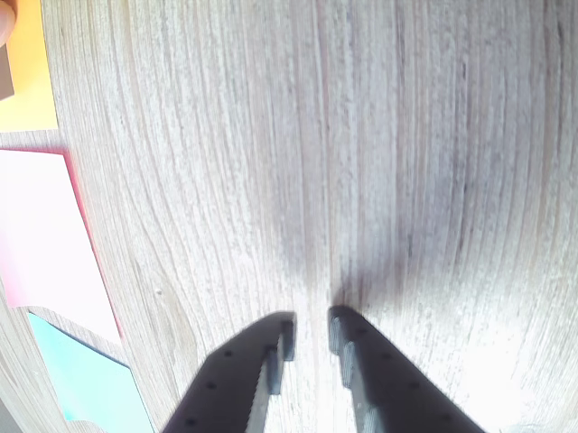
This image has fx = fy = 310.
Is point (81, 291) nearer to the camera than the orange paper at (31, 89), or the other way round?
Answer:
orange paper at (31, 89)
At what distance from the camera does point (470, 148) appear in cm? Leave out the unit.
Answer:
9.3
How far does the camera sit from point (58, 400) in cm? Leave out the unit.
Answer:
27.4
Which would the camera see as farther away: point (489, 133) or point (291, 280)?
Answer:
point (291, 280)
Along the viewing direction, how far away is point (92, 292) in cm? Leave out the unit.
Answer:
18.7
